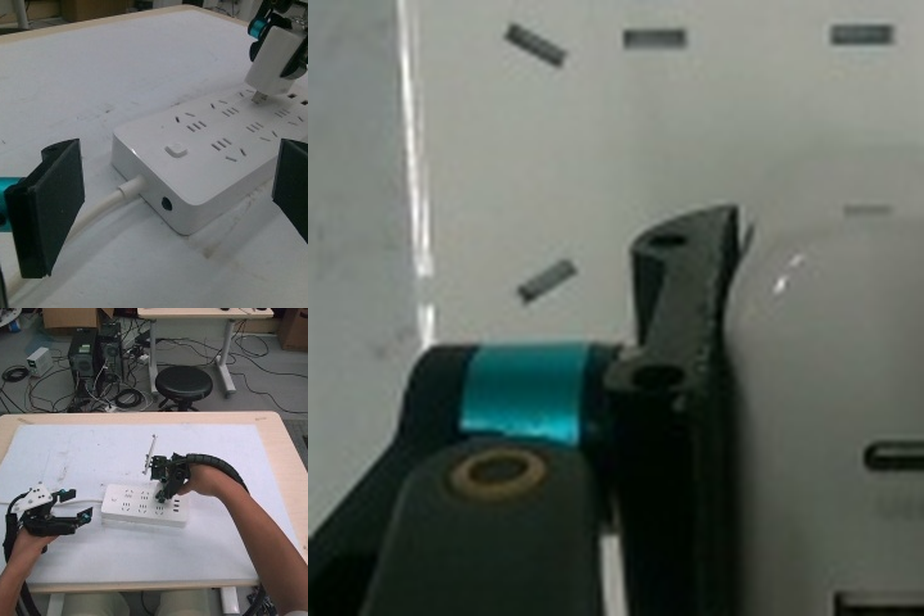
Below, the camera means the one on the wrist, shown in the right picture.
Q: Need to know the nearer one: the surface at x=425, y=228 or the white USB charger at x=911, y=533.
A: The white USB charger at x=911, y=533.
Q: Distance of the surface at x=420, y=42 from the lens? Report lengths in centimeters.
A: About 13.6 centimeters.
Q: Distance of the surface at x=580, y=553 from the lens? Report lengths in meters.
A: About 0.069 meters.
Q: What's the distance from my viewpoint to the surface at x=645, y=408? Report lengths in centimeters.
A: About 8.2 centimeters.
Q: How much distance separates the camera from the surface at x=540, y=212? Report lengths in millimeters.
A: About 135 millimeters.
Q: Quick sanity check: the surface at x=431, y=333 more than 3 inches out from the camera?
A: Yes.
